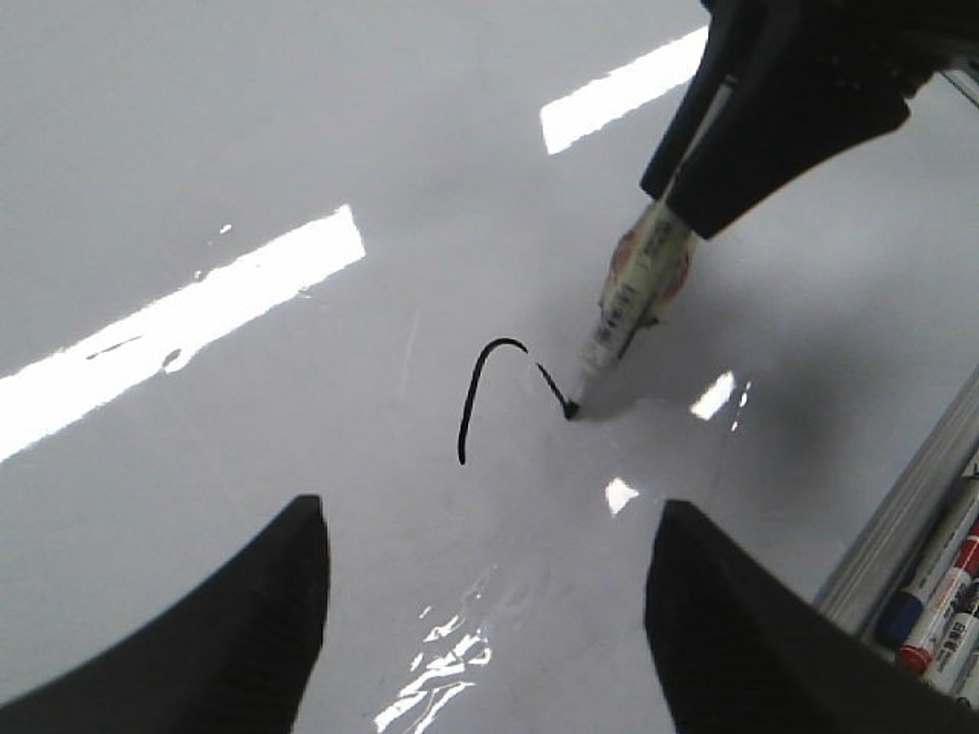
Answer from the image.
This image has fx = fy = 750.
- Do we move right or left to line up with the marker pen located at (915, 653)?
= right
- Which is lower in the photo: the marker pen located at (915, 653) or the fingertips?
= the marker pen located at (915, 653)
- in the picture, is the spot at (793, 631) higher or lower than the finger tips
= lower
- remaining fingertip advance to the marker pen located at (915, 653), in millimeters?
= 241
